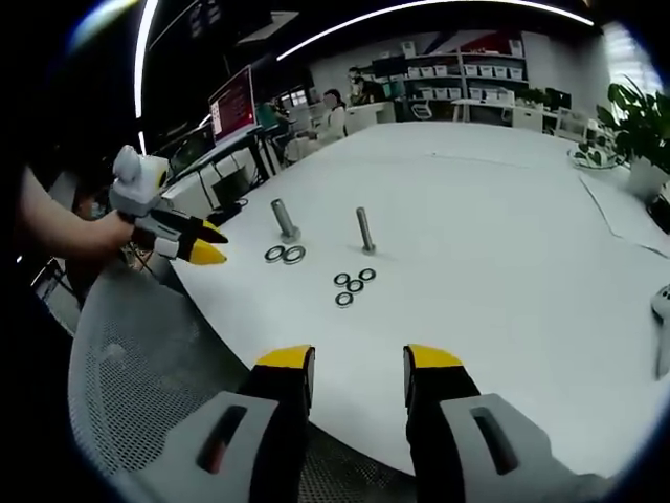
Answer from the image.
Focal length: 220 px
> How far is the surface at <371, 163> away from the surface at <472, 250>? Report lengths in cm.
roughly 39.5 centimetres
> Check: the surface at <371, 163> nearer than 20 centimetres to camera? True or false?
False.
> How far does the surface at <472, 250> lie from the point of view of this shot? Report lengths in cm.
The depth is 23.4 centimetres.
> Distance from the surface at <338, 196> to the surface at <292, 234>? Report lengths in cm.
14.1 centimetres or so.
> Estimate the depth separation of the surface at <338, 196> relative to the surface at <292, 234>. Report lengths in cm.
Depth difference is 9.4 centimetres.
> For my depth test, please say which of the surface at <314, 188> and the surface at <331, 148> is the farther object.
Probably the surface at <331, 148>.
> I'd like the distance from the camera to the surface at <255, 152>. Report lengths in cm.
About 83.6 centimetres from the camera.
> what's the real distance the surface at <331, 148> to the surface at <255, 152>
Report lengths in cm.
Around 33.8 centimetres, point to point.
